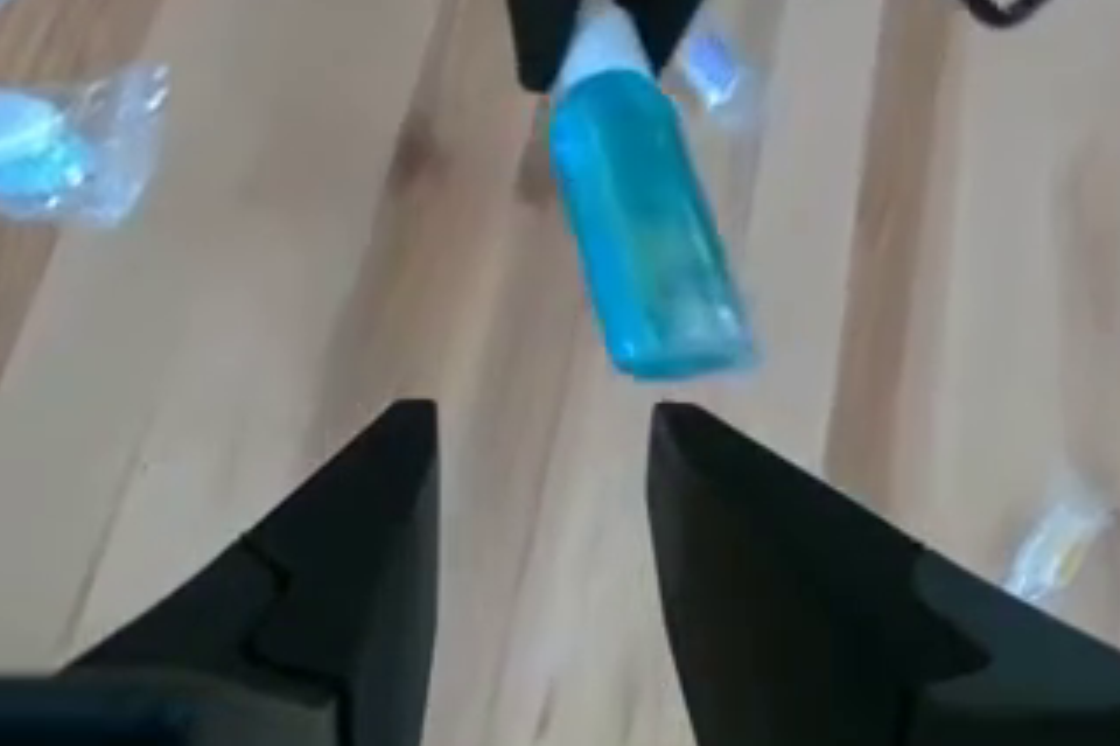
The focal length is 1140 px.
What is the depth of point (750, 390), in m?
0.39
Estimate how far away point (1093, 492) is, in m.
0.42
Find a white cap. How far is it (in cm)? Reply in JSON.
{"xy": [603, 43], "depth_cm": 26.5}
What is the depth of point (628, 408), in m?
0.38
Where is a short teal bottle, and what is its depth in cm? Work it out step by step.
Position in the image: (652, 250)
Endpoints: (573, 221), (696, 181)
Span in the image = sqrt((696 - 573)^2 + (221 - 181)^2) = 129 px
Actual span: about 2.8 cm
Depth = focal length * actual span / span in the image = 1140 * 2.8 / 129 = 24.7 cm
